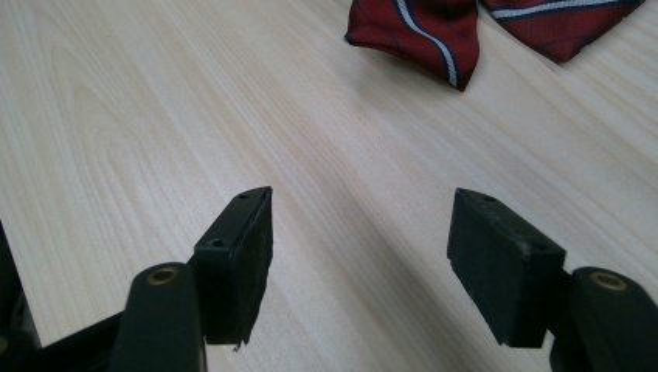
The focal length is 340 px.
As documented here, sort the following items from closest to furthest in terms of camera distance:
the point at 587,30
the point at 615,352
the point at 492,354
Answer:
the point at 615,352
the point at 492,354
the point at 587,30

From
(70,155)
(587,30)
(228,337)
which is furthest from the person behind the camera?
(70,155)

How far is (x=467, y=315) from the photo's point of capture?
0.130 meters

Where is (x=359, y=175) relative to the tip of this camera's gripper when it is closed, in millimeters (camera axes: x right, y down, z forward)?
(5, -11, 42)

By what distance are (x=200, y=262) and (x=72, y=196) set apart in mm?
159

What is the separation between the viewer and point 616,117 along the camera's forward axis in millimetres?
142

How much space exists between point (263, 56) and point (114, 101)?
3.59 inches

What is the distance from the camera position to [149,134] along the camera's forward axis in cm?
18.2

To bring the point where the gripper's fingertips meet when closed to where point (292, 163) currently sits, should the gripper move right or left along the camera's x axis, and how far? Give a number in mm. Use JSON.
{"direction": "left", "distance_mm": 26}

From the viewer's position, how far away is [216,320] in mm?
70

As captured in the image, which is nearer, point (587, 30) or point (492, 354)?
point (492, 354)

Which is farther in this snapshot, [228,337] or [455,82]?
[455,82]

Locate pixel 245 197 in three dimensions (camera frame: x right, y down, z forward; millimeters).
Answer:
(-22, 3, 91)

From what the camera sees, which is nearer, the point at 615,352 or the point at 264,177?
the point at 615,352

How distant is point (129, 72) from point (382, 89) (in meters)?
0.149

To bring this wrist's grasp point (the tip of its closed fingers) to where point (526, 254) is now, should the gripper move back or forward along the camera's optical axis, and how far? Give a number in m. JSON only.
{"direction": "back", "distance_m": 0.047}

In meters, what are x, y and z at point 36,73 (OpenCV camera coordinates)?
(-0.185, -0.071, 0.212)

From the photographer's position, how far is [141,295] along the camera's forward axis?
60mm

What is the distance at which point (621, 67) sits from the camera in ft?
0.486

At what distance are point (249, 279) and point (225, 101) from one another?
12.8 cm

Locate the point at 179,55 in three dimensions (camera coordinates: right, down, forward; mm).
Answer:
(-87, -76, 195)

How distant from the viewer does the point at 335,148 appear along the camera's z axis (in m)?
0.161

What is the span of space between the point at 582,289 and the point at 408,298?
81mm

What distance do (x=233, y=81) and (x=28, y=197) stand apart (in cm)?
13.0

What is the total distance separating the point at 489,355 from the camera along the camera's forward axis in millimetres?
125

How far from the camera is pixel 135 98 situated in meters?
0.191

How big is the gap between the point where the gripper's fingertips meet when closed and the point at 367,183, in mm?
42
